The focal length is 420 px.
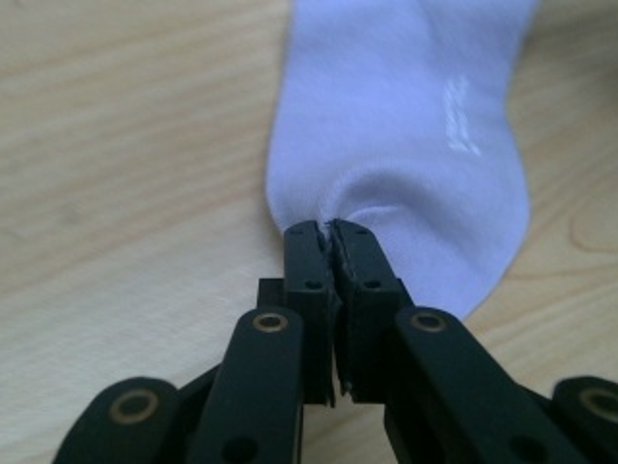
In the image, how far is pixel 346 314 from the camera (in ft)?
0.263

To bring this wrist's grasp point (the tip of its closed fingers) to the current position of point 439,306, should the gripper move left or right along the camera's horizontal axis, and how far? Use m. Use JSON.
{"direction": "right", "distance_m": 0.029}

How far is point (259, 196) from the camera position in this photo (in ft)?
0.418

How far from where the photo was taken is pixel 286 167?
12.1 centimetres

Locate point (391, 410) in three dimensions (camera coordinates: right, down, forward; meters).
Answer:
(0.015, 0.033, 0.077)

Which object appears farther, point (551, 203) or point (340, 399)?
point (551, 203)

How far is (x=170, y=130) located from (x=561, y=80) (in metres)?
0.148

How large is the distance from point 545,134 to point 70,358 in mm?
170

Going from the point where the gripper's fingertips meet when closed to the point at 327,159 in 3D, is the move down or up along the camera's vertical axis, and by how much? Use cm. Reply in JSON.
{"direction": "up", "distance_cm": 2.8}

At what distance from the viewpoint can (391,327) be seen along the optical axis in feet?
0.244

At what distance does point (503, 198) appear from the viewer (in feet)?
0.408

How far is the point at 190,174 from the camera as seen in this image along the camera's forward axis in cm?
12.9

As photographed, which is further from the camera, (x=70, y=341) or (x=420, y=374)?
(x=70, y=341)

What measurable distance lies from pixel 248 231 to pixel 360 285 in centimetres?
5.7

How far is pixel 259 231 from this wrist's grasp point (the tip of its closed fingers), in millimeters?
23

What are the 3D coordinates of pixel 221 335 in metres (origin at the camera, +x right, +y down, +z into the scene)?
(-0.024, 0.028, 0.113)

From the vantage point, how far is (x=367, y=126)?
0.133m

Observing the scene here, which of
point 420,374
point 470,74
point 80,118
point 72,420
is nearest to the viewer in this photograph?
point 420,374

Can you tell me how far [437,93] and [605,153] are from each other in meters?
0.065

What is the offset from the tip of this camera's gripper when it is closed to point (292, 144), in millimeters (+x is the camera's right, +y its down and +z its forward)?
(-8, -33, 12)

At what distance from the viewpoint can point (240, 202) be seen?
0.128m

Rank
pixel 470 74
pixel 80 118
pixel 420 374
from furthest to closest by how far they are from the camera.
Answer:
pixel 470 74, pixel 80 118, pixel 420 374

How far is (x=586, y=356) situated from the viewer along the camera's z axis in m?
0.126

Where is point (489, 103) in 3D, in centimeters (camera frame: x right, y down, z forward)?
(6.3, -4.5, 15.1)

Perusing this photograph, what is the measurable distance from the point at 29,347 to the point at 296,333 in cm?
8.1

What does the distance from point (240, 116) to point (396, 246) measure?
0.226 ft

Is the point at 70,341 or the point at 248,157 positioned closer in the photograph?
the point at 70,341
